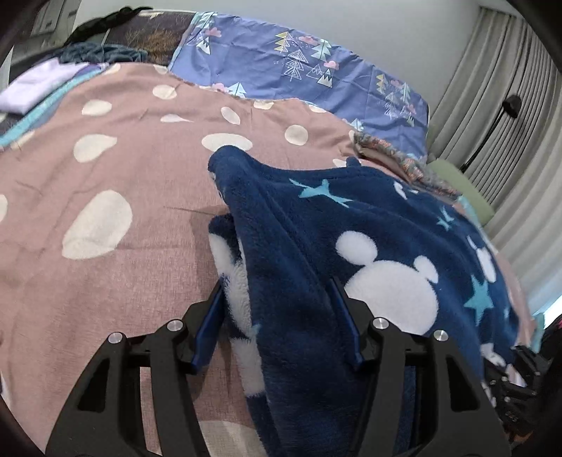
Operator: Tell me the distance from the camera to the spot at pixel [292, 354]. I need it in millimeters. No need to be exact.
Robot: I'd estimate 76 millimeters.
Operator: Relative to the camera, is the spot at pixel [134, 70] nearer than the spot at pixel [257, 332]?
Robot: no
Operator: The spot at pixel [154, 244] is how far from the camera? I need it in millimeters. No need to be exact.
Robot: I'd say 130 millimeters.
